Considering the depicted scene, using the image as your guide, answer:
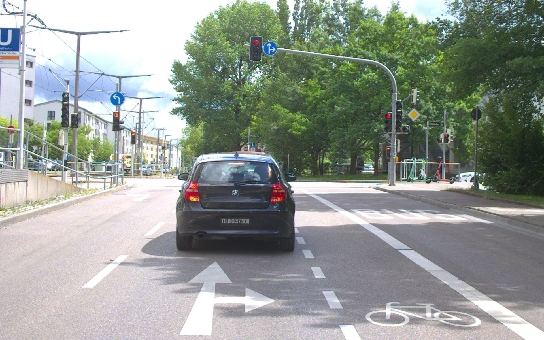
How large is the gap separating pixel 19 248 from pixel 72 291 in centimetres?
418

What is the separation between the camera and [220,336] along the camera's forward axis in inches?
313

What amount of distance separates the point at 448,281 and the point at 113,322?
446 centimetres

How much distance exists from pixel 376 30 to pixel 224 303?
6301 cm

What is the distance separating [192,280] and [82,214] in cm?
1091

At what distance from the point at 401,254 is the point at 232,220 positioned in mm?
2605

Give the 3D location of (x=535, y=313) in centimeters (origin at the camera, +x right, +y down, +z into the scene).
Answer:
(250, 137, 914)

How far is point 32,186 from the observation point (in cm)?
2191

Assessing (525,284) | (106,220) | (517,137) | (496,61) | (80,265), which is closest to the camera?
(525,284)

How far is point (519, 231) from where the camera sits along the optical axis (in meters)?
18.7

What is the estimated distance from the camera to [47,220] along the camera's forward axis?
774 inches

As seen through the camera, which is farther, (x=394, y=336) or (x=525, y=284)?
(x=525, y=284)

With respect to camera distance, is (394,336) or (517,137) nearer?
(394,336)

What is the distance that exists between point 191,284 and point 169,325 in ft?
7.62

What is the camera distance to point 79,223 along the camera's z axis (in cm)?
1866

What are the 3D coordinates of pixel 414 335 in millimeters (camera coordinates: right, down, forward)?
(1203, 1398, 8080)

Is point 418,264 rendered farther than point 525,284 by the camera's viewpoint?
Yes

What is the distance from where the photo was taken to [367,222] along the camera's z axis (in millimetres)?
19895

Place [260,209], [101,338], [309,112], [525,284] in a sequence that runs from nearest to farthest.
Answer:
[101,338] → [525,284] → [260,209] → [309,112]

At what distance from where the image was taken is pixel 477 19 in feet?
97.2

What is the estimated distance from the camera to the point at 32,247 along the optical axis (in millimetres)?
14345

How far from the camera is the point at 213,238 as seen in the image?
43.9 feet

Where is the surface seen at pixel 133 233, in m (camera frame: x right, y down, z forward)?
(-2.42, 1.16, 17.12)
